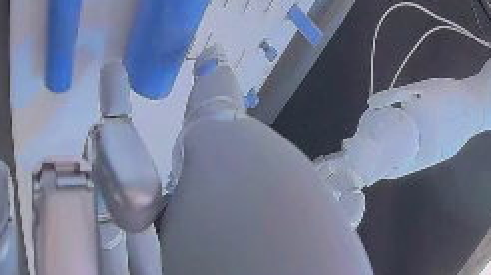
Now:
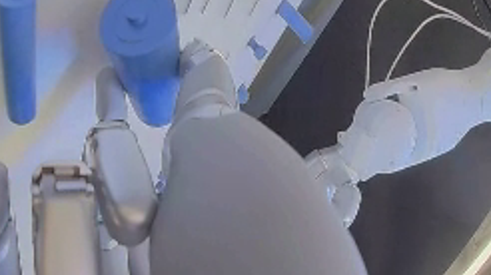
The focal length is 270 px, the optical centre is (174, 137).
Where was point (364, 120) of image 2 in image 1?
[369, 126]
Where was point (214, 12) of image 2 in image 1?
[234, 7]
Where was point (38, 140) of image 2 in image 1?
[66, 117]
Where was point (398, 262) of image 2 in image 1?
[400, 273]
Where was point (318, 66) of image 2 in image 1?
[323, 76]
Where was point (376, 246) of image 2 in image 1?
[379, 257]
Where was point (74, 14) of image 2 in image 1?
out of view
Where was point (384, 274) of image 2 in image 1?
out of view
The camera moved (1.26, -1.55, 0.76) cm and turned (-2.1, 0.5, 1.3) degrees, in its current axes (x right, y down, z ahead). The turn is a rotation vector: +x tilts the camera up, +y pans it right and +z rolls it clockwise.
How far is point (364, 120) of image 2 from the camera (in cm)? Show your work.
Same point in image 1: (369, 126)
Lens distortion: too large to triangulate
Estimated depth ≈ 33.5 cm
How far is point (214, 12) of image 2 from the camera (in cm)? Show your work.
Same point in image 1: (234, 7)
Lens distortion: too large to triangulate
Estimated depth ≈ 16.9 cm
